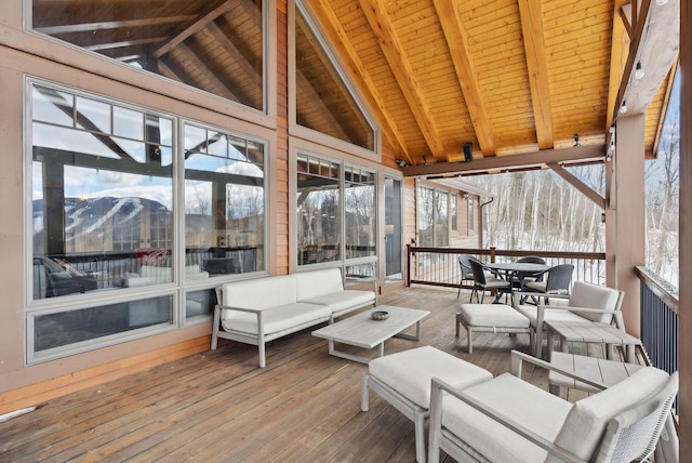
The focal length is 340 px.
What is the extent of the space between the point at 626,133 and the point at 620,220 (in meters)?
1.11

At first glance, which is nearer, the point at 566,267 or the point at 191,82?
the point at 191,82

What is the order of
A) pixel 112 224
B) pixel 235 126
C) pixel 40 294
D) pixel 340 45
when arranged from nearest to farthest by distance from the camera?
1. pixel 40 294
2. pixel 112 224
3. pixel 235 126
4. pixel 340 45

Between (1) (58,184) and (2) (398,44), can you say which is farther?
(2) (398,44)

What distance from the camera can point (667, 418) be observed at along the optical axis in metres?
1.44

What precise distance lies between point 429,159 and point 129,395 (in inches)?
268

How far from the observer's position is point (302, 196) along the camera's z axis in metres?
5.26

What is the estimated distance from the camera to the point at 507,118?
6.16m

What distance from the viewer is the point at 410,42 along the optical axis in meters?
5.49

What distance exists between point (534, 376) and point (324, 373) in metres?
1.92

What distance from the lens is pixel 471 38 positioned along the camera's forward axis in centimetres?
512

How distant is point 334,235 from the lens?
5.89 meters

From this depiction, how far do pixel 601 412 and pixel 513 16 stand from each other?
5281 millimetres

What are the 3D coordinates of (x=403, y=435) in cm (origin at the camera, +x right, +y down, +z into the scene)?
(38, 134, 222)

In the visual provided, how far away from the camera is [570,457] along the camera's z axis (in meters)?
1.18

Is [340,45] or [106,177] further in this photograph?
[340,45]

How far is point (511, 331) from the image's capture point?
3.62 metres

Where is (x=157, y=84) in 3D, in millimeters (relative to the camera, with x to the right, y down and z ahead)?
(-1924, -1494, 3447)

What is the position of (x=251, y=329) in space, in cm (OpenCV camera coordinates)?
(-97, 101, 347)

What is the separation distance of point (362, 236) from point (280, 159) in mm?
2405

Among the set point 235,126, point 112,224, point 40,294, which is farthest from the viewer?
point 235,126

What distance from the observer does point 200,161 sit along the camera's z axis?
3.94 m

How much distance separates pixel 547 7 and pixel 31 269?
6.39 m
